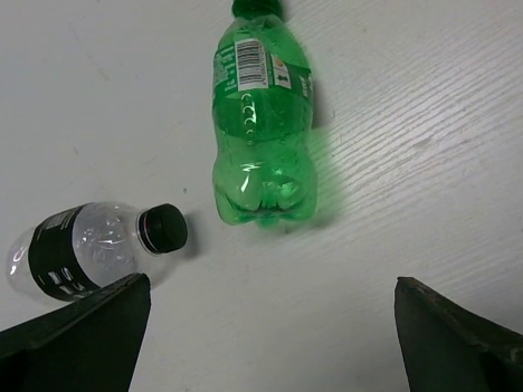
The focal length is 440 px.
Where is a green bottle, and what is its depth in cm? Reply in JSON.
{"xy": [263, 112], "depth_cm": 24.1}
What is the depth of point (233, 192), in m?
0.24
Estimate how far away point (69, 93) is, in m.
0.35
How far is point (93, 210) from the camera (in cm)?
29.3
